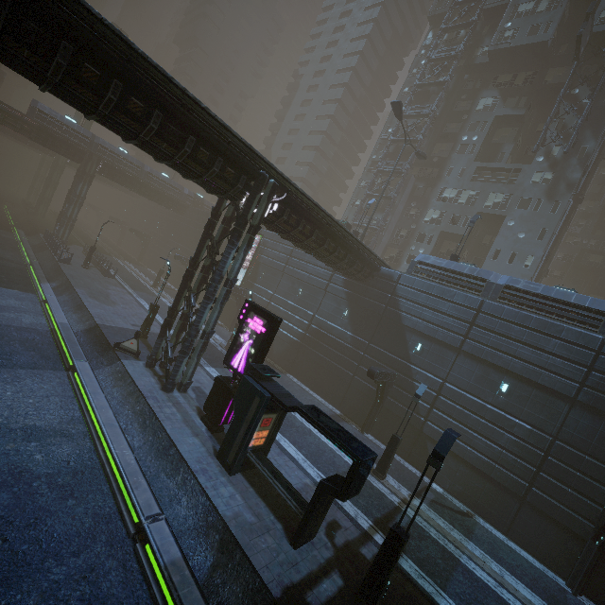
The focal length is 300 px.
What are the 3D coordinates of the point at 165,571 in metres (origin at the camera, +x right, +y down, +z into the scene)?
(-3.50, 6.90, 7.76)

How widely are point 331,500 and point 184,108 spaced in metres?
15.3

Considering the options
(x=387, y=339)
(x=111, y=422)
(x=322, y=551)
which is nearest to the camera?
(x=322, y=551)

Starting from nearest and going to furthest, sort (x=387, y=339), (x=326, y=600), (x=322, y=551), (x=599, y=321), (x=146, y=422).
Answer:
(x=326, y=600)
(x=322, y=551)
(x=146, y=422)
(x=599, y=321)
(x=387, y=339)

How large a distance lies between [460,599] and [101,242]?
213 feet

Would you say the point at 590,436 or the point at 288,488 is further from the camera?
the point at 590,436

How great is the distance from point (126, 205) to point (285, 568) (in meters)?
73.0

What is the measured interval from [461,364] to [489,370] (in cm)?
154

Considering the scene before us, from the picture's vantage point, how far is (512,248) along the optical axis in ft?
105

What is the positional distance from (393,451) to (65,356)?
59.9 ft

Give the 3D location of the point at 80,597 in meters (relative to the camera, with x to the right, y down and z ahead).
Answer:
(-5.22, 6.95, 7.12)

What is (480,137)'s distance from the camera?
36688 mm

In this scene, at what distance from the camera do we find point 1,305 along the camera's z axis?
18797 mm

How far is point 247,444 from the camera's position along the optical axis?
1162 centimetres

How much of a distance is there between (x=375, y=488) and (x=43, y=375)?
55.8ft

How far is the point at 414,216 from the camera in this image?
39.6 meters

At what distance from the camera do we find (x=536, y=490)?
16.1 metres

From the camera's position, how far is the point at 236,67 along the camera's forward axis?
227 feet

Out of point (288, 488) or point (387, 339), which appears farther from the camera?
point (387, 339)

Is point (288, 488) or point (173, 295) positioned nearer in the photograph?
point (288, 488)

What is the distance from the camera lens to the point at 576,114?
2933 cm

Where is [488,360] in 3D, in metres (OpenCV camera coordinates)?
(11.49, 3.60, 18.72)

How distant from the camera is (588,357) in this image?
16047mm
